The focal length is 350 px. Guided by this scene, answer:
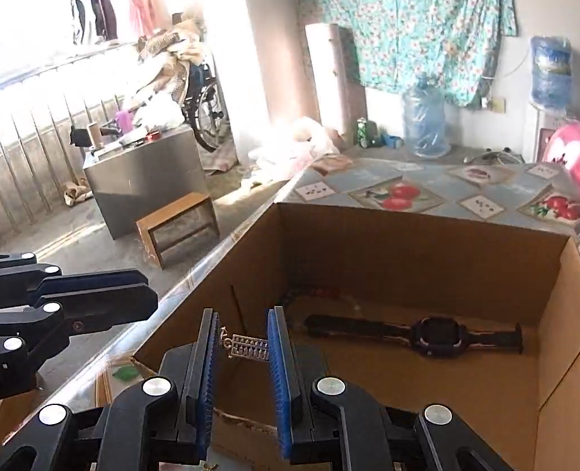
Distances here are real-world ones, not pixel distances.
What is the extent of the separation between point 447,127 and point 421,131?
0.225m

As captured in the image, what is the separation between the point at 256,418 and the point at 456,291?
22.7cm

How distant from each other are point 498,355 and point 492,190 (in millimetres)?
361

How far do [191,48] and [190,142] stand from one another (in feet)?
2.658

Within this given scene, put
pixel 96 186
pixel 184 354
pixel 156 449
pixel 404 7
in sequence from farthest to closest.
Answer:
1. pixel 404 7
2. pixel 96 186
3. pixel 184 354
4. pixel 156 449

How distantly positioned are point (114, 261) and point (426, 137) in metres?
1.782

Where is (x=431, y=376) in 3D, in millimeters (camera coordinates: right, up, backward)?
(129, -124, -273)

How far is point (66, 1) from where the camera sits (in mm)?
1623

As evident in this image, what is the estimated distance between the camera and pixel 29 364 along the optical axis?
0.085 m

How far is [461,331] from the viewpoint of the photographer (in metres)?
0.299

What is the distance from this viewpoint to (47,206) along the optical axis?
1.981 metres

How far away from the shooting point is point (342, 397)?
0.075m

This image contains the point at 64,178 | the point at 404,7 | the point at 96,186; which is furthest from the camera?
the point at 64,178

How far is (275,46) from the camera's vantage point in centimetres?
180.9

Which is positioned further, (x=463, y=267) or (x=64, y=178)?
(x=64, y=178)

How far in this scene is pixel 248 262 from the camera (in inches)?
12.74

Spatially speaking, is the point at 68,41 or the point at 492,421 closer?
the point at 492,421

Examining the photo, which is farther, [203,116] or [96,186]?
[203,116]

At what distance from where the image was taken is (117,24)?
5.602 ft

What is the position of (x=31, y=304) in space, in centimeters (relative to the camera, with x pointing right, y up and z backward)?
(-10.2, -2.8, -10.9)

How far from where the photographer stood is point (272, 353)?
0.102m

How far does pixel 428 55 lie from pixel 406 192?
163.3 centimetres

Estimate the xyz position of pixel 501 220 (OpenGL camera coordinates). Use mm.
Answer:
(322, 22, -455)
